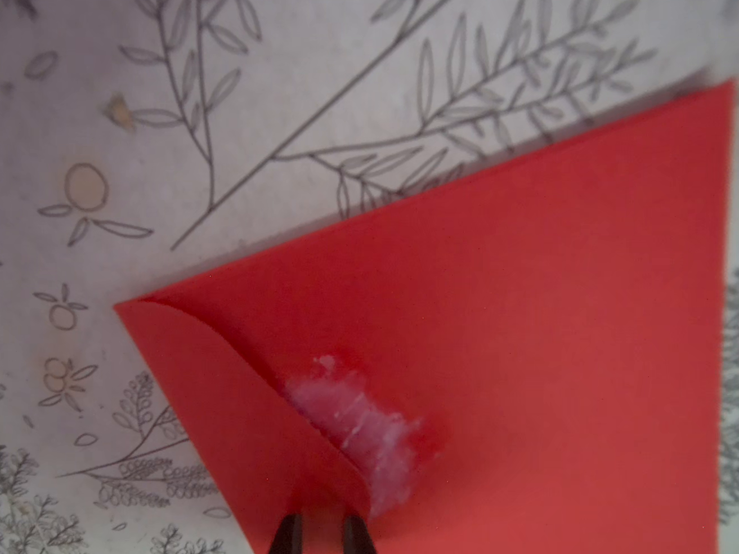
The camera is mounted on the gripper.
Question: How would the gripper need to translate, in its own coordinates, for its tips to touch the red envelope?
Answer: Right by 3.5 cm / up by 5.9 cm / forward by 0.1 cm

